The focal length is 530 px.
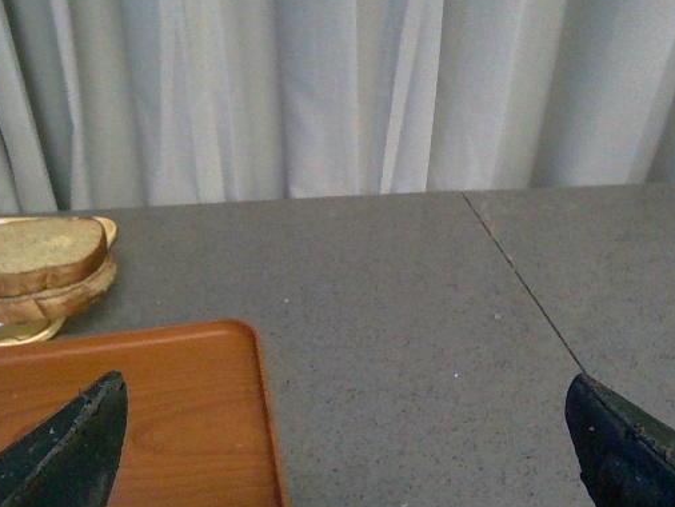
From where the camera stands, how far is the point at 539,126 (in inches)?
28.40

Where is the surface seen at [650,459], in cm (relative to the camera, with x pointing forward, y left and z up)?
(8.0, -4.6, -3.0)

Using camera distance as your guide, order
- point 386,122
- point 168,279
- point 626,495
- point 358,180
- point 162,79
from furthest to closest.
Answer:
1. point 358,180
2. point 386,122
3. point 162,79
4. point 168,279
5. point 626,495

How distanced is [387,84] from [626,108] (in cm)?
30.5

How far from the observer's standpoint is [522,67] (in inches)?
25.47

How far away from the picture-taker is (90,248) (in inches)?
18.47

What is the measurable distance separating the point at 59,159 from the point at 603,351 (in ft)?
2.099

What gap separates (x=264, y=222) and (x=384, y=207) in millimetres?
156

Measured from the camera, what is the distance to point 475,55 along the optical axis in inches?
24.23

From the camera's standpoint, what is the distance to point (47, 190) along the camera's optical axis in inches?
25.77

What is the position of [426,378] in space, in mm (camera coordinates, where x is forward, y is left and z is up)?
(430, -71, -101)

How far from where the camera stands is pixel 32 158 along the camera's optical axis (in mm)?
626

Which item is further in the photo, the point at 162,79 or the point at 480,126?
the point at 480,126

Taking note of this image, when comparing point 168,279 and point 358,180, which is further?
point 358,180

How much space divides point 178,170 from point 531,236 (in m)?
0.435

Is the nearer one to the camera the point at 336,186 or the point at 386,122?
the point at 386,122

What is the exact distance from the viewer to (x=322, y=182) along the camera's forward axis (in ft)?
2.249

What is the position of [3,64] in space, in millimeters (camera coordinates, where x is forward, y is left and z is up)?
(559, 365, 207)

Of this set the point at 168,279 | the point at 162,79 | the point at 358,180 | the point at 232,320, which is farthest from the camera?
the point at 358,180

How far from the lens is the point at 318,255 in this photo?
1.926ft

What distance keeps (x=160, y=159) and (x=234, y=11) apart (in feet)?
0.632

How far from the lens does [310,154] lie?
662mm

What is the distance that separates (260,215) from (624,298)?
0.410m
